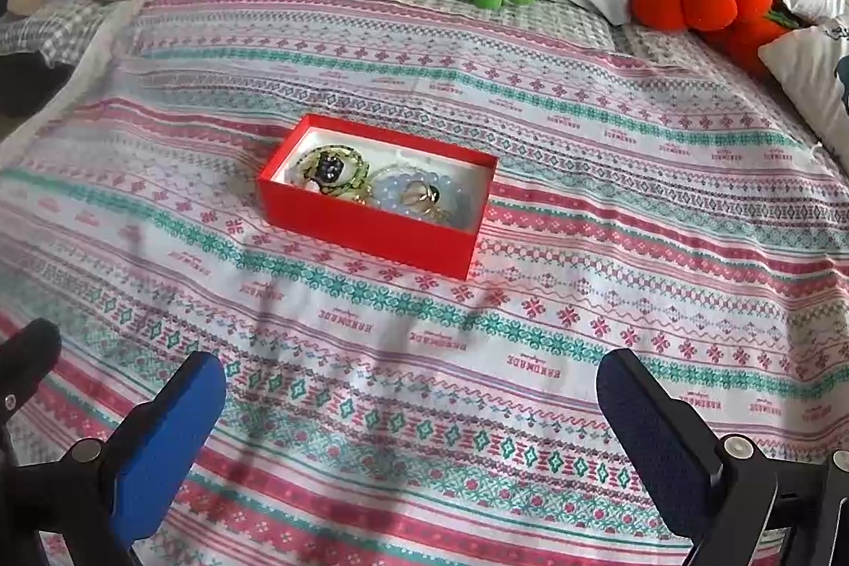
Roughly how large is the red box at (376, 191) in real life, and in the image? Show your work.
True span ≈ 18.0 cm
Edge pixels: (267, 162), (481, 219)
Apparent span = √((481 - 267)² + (219 - 162)²) = 221 px
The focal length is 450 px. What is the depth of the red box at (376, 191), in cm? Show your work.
Depth = focal length · true span / apparent span = 450 · 18.0 / 221 = 36.7 cm
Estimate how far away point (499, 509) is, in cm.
22.2
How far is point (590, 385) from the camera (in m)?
0.287
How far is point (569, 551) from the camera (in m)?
0.202
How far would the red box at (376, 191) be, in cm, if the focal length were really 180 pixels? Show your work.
Depth = focal length · true span / apparent span = 180 · 18.0 / 221 = 14.7 cm
